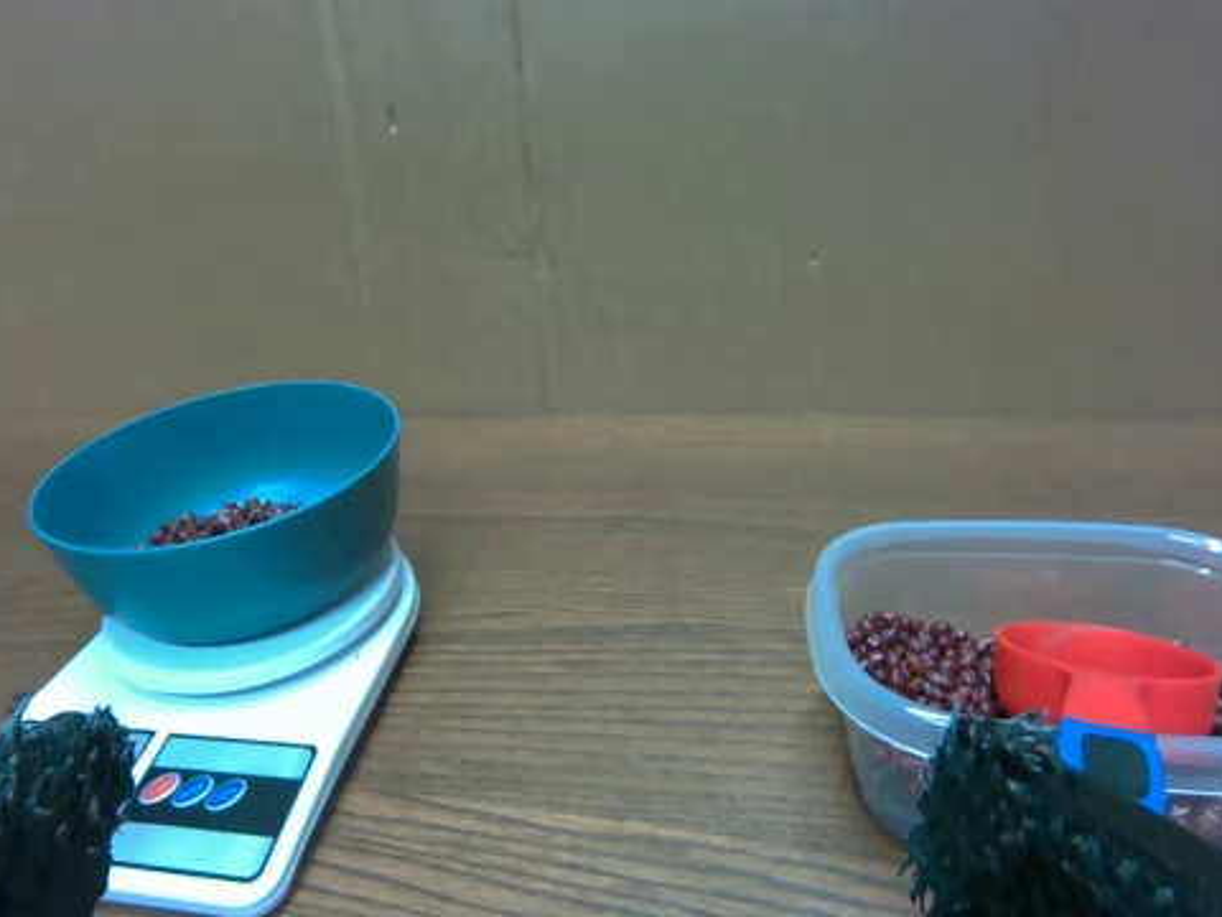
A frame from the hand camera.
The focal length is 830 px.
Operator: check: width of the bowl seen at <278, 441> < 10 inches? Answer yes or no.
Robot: Yes
